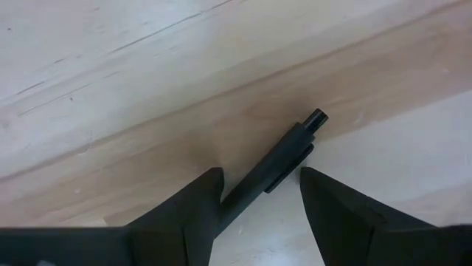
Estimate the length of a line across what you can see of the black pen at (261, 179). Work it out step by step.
Actual span ≈ 6.6 cm
Endpoints: (220, 223), (325, 114)
Span in pixels = √((325 − 220)² + (223 − 114)²) = 151 px
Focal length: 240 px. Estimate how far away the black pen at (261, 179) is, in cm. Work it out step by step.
Distance = focal length × actual span / span in pixels = 240 × 6.6 / 151 = 10.5 cm
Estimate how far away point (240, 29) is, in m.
0.088
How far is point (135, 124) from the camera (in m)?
0.098
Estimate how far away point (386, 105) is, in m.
0.098
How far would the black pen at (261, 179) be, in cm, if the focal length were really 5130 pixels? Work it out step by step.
Distance = focal length × actual span / span in pixels = 5130 × 6.6 / 151 = 224.2 cm
